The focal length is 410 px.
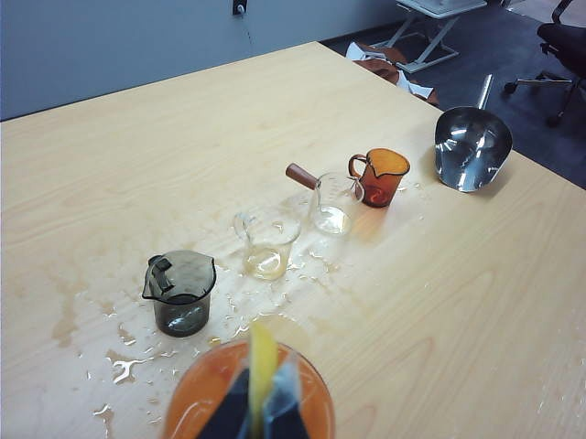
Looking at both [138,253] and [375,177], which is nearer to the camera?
[138,253]

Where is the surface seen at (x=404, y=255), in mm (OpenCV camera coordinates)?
(128, 44, 516)

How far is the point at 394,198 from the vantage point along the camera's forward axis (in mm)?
594

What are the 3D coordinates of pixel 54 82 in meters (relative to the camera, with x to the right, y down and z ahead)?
(-0.979, -0.549, 1.659)

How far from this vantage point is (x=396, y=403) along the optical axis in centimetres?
38.1

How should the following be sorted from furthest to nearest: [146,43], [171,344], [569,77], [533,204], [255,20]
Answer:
[569,77]
[255,20]
[146,43]
[533,204]
[171,344]

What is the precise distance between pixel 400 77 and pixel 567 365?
245.8 centimetres

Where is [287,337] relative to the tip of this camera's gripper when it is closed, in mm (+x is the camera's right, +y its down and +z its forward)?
(-4, 78, 314)

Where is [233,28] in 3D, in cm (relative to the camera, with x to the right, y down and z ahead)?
(-35.2, -99.6, 216.5)

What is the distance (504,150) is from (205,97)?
0.494 metres

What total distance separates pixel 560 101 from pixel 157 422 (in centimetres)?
330.8

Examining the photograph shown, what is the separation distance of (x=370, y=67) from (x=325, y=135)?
2.229 metres

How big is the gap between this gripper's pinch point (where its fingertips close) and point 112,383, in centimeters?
31.2

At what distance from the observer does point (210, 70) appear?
2.498 ft

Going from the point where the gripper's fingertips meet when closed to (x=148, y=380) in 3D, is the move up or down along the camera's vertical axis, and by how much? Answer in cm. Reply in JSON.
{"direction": "down", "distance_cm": 9.9}

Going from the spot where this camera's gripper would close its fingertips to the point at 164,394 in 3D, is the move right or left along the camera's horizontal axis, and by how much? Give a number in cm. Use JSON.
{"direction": "left", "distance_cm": 10.6}

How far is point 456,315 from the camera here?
463 millimetres

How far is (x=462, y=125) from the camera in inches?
27.66

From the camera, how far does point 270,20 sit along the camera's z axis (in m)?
2.328

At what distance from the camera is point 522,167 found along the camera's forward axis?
0.713 metres

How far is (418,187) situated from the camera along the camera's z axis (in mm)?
621

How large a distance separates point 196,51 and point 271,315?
6.450 feet

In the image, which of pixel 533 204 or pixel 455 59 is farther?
pixel 455 59

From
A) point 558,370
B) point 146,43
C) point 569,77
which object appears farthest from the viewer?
point 569,77

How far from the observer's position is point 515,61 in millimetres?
3299

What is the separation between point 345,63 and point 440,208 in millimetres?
445

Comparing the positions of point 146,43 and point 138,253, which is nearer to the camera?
point 138,253
